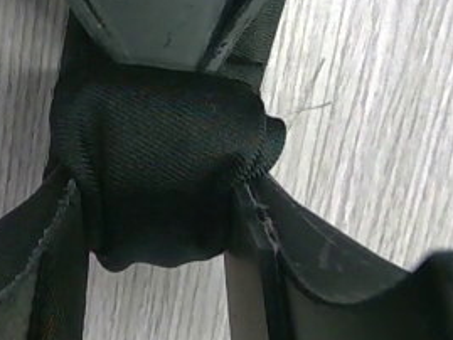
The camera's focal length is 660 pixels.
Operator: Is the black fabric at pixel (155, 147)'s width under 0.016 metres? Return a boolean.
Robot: false
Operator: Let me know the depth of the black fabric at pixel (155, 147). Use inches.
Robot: around 4.8 inches
